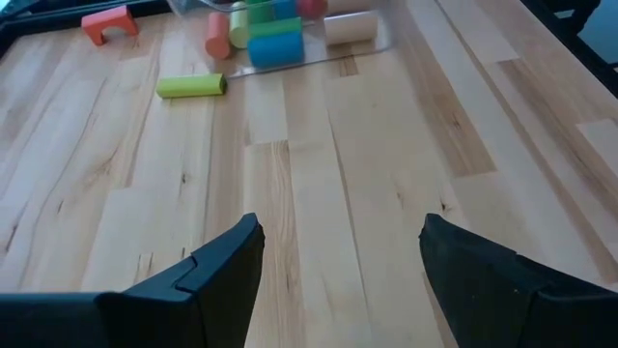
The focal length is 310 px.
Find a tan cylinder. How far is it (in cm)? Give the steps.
Location: (352, 27)
Endpoints: (325, 31), (377, 24)
Size in pixels = √((377 − 325)² + (31 − 24)²) = 52 px
Physical size ≈ 6.2 cm
Distance from the camera = focal length × physical size / size in pixels = 310 × 6.2 / 52 = 37.0 cm
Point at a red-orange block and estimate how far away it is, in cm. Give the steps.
Location: (117, 17)
Endpoints: (86, 32), (132, 19)
Size in pixels = √((132 − 86)² + (32 − 19)²) = 48 px
Physical size ≈ 6.6 cm
Distance from the camera = focal length × physical size / size in pixels = 310 × 6.6 / 48 = 42.6 cm
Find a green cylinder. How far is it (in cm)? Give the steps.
Location: (277, 27)
Endpoints: (250, 31), (301, 23)
Size in pixels = √((301 − 250)² + (31 − 23)²) = 52 px
Physical size ≈ 6.2 cm
Distance from the camera = focal length × physical size / size in pixels = 310 × 6.2 / 52 = 37.0 cm
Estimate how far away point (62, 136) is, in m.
0.347
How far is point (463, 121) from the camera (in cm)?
30.1
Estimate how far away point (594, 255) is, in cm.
22.1
